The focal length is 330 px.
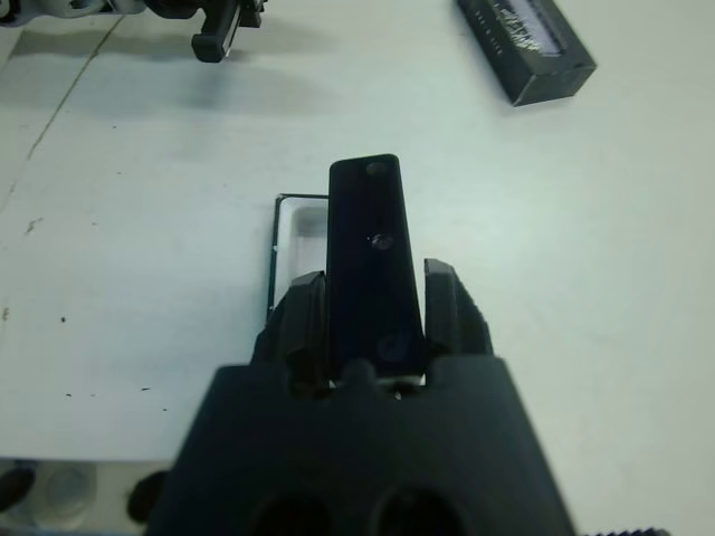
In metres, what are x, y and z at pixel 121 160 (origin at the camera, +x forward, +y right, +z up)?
(0.203, -0.153, 0.078)

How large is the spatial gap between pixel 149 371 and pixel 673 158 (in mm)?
366

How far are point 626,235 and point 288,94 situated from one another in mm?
243

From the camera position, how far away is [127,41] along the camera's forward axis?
9.09 inches

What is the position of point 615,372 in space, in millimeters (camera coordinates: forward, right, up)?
(187, 139, -49)

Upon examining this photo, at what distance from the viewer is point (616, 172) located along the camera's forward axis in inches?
8.93

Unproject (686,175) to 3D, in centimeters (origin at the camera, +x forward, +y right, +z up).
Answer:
(23.1, 22.6, 7.9)

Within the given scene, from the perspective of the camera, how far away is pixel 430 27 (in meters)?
0.255

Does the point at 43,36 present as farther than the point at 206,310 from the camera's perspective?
Yes

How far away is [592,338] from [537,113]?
16.2 centimetres

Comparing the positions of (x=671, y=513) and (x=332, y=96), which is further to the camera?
(x=332, y=96)

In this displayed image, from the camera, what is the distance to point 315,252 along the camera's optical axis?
0.183m

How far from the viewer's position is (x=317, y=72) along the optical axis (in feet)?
0.770

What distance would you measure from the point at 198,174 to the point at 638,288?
0.919ft

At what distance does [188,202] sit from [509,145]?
21.2 cm

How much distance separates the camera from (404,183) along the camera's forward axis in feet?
0.699

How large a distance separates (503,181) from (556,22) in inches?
5.01

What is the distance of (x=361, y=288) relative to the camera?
10.1cm

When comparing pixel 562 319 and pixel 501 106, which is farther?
pixel 501 106

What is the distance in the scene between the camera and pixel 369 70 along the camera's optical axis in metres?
0.238

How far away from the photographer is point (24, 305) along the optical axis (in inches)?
6.87
